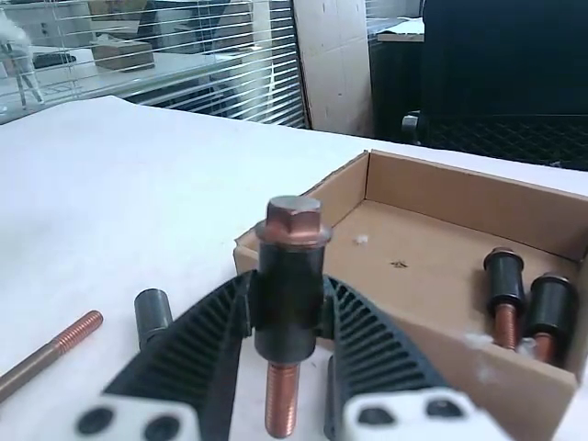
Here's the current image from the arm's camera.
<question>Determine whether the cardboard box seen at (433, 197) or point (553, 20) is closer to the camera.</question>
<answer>The cardboard box seen at (433, 197).</answer>
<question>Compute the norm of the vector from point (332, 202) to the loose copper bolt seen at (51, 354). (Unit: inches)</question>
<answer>7 inches.</answer>
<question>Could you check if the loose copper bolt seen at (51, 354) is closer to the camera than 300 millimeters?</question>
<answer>Yes.</answer>
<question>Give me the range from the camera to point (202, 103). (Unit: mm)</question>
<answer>931 millimeters.</answer>
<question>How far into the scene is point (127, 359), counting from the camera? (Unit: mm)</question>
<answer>217 millimeters.</answer>
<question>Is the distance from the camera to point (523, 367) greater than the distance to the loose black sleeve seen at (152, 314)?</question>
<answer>No.</answer>
